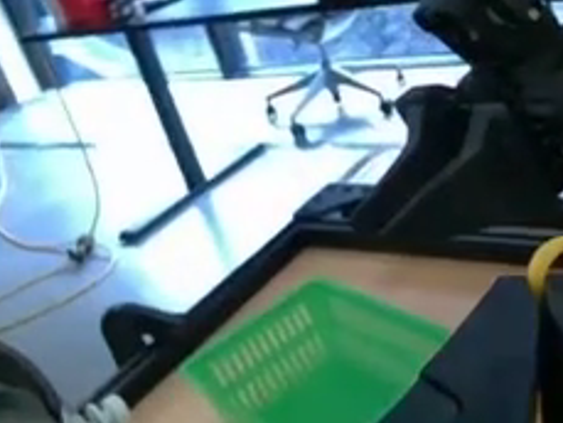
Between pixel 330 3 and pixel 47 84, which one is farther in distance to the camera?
pixel 47 84

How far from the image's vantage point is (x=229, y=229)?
285.9 centimetres

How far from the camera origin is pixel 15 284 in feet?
9.823

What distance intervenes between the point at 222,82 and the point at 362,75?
1016mm

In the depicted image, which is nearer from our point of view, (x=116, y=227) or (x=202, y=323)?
(x=202, y=323)

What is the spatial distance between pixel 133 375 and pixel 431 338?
0.786ft

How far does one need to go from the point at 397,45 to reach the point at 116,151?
1.399 meters

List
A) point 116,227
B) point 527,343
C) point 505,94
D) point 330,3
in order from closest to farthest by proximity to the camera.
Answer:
1. point 527,343
2. point 505,94
3. point 330,3
4. point 116,227

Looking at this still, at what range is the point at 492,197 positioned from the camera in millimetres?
356

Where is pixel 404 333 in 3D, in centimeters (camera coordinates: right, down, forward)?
(7.7, 7.5, 49.2)

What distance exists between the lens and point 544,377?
0.084 meters

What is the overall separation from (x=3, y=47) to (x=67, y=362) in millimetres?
2954

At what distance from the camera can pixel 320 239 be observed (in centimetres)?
72.3

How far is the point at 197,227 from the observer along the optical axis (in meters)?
2.955

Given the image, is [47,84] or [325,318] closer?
[325,318]

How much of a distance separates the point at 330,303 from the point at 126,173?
10.431 ft

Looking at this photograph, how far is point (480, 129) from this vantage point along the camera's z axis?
349mm

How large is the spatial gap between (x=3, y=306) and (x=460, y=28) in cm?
270.7

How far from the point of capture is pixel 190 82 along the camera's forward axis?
15.054ft

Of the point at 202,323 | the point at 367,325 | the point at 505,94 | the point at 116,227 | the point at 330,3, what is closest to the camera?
the point at 505,94

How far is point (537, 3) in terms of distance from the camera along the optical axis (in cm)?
35.4

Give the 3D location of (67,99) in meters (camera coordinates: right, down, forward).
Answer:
(-1.179, -0.646, 4.878)

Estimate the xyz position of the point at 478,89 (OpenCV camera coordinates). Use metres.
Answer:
(0.098, -0.061, 0.387)
